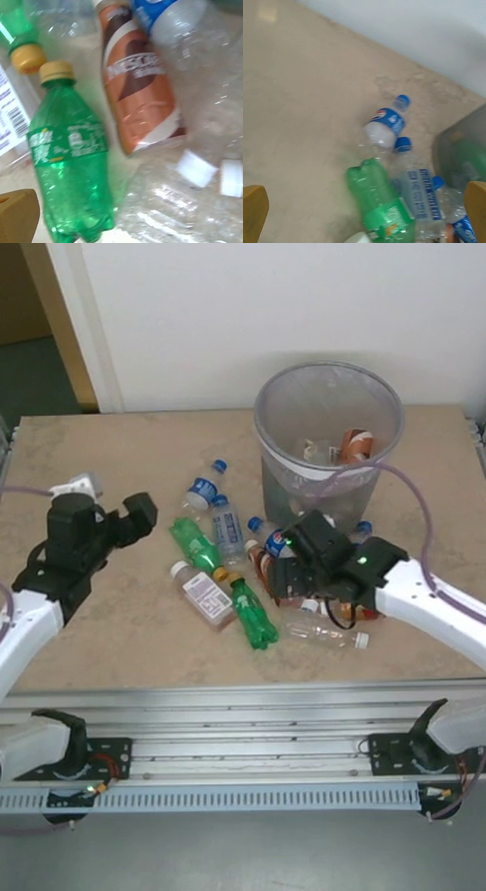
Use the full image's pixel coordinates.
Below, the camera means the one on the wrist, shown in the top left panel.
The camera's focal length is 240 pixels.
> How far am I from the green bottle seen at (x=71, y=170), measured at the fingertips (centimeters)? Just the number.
12.3
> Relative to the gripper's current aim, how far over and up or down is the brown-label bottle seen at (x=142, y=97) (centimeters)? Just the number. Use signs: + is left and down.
(+0.5, +0.0)
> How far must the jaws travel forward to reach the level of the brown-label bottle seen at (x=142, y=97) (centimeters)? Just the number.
10.4
